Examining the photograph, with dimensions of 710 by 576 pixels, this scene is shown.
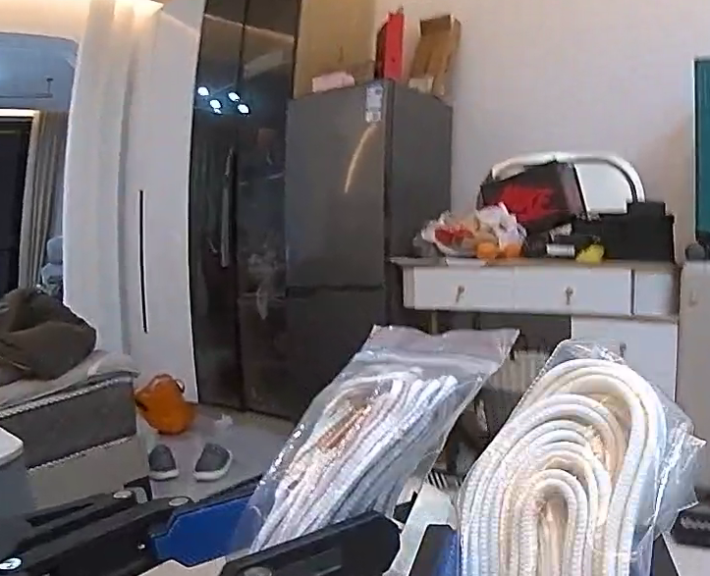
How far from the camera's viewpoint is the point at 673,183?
6.420ft

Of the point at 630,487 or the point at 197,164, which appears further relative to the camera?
the point at 197,164

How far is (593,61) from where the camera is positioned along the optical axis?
214.1 cm

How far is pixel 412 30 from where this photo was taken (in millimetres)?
2679

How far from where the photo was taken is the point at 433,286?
82.12 inches

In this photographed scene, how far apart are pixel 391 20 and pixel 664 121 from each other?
1217 mm

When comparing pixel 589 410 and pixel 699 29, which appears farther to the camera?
pixel 699 29

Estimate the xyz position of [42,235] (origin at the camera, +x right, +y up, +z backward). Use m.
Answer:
(-2.510, 0.503, -4.314)

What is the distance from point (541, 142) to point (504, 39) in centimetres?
52.0

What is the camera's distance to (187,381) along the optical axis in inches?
124.24

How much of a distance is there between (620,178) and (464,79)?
0.870 metres

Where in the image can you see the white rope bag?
[559,571]

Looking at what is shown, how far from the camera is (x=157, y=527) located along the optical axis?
16.9cm

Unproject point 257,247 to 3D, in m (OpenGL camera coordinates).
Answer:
(-0.452, 0.191, -2.758)

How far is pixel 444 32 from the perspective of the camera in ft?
8.279

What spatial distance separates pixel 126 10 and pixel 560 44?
8.852 feet

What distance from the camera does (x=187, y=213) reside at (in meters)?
3.091

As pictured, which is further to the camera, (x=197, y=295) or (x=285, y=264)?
(x=197, y=295)
